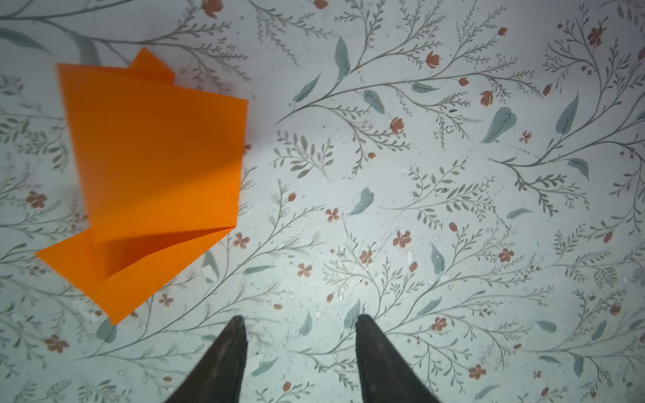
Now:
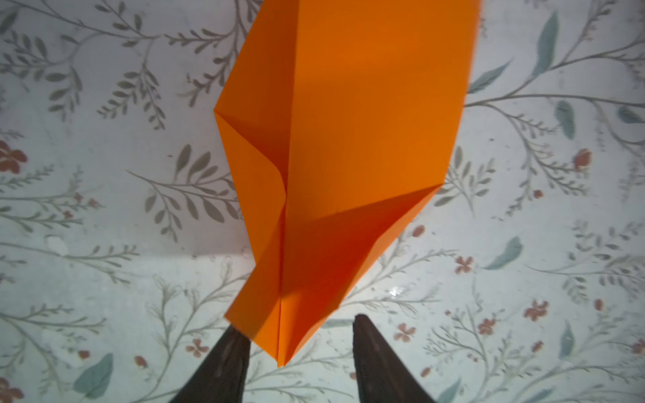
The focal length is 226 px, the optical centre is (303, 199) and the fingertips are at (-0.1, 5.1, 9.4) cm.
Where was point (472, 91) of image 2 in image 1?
[299, 100]
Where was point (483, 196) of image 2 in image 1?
[331, 165]
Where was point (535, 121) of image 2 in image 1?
[351, 107]
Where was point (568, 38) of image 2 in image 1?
[356, 50]
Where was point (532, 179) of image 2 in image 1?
[363, 146]
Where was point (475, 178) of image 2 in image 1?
[321, 153]
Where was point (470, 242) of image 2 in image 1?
[332, 198]
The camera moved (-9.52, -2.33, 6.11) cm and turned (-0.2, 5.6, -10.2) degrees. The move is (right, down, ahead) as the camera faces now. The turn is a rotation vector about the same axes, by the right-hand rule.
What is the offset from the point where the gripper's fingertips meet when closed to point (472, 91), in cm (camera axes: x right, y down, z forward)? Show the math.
Same point in image 1: (299, 100)
Lens distortion: small
With the camera's turn undone = (299, 100) rotated by (0.2, -5.6, 10.2) degrees = (295, 98)
Disparity in x = 295 - 472 = -177 px
Pixels from centre = 295 - 303 = -8 px
Depth = (focal length × move right - pixels from centre × move ahead) / disparity = (226 × (-9.52) - (-8) × 6.11) / (-177) = (-2151.52 - (-48.88)) / (-177) = -2102.64 / (-177) = 11.9 cm
Right of the camera ≈ 9.0 cm
Down from the camera ≈ -5.3 cm
From the fingertips = (right, down, depth) - fingertips = (9.0, -5.3, 11.9) - (-0.1, 5.1, 9.4) = (9.1, -10.4, 2.5) cm
Is that point where the fingertips would close? no
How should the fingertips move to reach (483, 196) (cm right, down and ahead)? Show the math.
Same point in image 1: (331, 165)
Lens distortion: small
With the camera's turn undone = (331, 165) rotated by (0.2, -5.6, 10.2) degrees = (314, 168)
Disparity in x = 314 - 483 = -169 px
Pixels from centre = 314 - 303 = 11 px
Depth = (focal length × move right - pixels from centre × move ahead) / disparity = (226 × (-9.52) - 11 × 6.11) / (-169) = (-2151.52 - 67.21) / (-169) = -2218.73 / (-169) = 13.1 cm
Right of the camera = (x - centre x) × depth / focal length = (483 - 303) × 13.1 / 226 = 10.4 cm
Down from the camera = (y - centre y) × depth / focal length = (196 - 199) × 13.1 / 226 = -0.2 cm
From the fingertips = (right, down, depth) - fingertips = (10.4, -0.2, 13.1) - (-0.1, 5.1, 9.4) = (10.5, -5.3, 3.7) cm
Is that point where the fingertips would close? no
